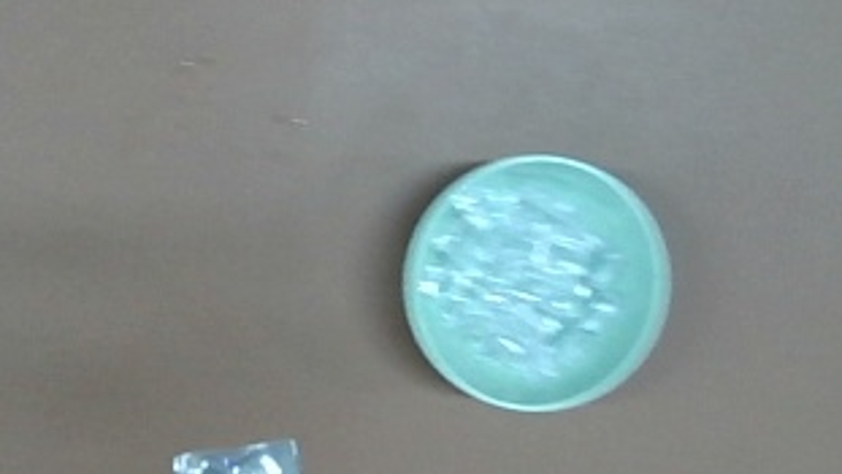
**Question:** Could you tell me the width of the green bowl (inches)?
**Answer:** 5.5

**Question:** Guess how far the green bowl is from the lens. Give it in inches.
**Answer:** 22.5

